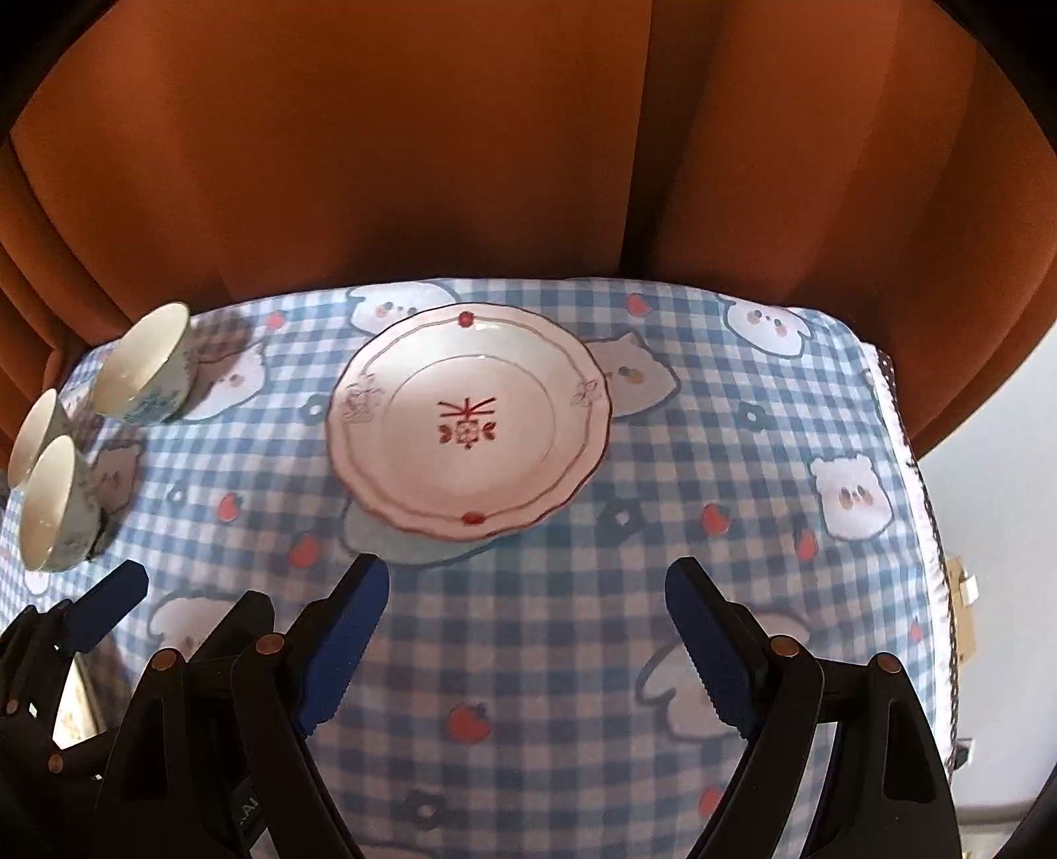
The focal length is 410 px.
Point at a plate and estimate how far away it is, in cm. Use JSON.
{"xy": [468, 421], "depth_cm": 26.5}
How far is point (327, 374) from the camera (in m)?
0.292
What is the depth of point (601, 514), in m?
0.244
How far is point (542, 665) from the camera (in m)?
0.199
